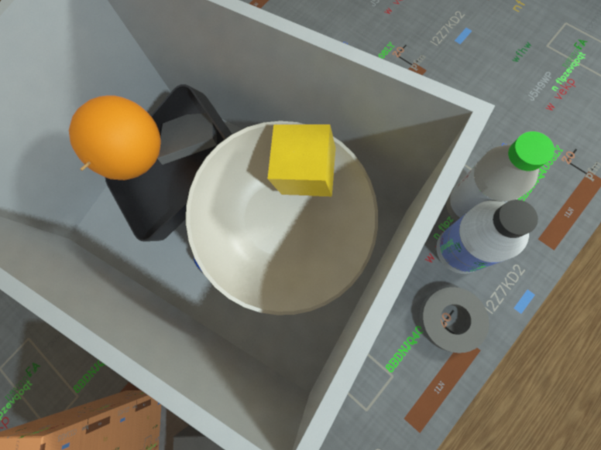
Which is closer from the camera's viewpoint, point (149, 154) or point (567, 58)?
point (149, 154)

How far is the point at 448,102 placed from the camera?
244mm

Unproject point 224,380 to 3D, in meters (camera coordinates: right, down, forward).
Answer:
(-0.057, 0.117, 0.276)

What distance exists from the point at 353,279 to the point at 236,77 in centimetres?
23.1

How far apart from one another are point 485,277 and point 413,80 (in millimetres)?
273

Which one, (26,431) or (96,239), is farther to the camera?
(96,239)

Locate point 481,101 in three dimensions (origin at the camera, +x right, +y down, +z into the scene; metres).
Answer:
(0.118, -0.081, 0.241)

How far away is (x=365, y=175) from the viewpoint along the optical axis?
333mm

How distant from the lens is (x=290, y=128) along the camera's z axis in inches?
11.57

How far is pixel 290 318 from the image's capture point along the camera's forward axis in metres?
0.43

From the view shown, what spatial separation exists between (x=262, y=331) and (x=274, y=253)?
121 mm

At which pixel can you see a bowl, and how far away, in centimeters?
(277, 230), 35.4 centimeters

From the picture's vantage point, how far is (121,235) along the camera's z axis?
0.47 m

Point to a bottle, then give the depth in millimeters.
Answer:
(502,173), 327 millimeters

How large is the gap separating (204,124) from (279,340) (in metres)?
0.25

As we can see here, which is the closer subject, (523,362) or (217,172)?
(217,172)

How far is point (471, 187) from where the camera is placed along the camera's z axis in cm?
37.2

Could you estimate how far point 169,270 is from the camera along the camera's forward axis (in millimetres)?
453

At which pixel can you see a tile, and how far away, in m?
(186, 137), 0.369 m

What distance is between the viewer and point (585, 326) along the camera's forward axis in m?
1.11
